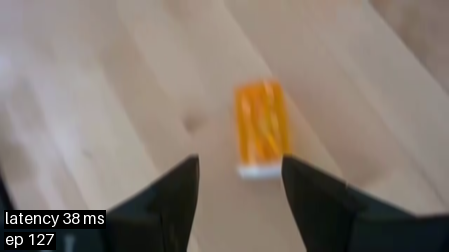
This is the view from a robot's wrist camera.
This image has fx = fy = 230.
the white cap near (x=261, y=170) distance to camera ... 0.161 meters
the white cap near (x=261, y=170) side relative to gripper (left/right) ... right
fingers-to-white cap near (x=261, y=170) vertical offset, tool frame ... down by 0.030 meters
